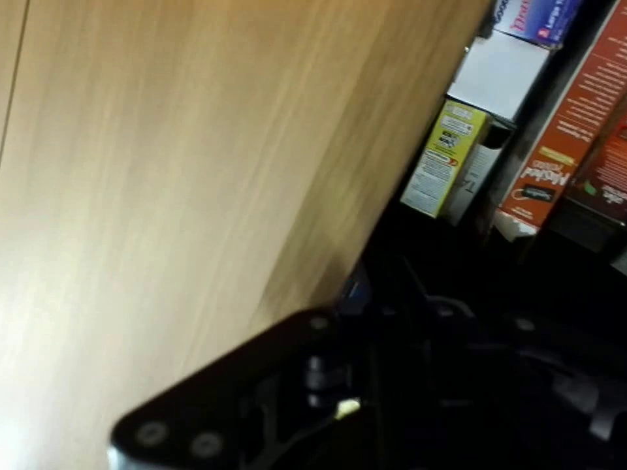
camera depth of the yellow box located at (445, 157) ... 0.557m.
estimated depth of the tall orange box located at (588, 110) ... 0.493m.
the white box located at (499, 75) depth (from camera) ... 0.541m.
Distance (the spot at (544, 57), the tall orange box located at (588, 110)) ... 0.079m.
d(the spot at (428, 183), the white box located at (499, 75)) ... 0.140m.
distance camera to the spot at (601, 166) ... 0.534m.
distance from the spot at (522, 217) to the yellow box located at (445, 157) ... 0.107m.
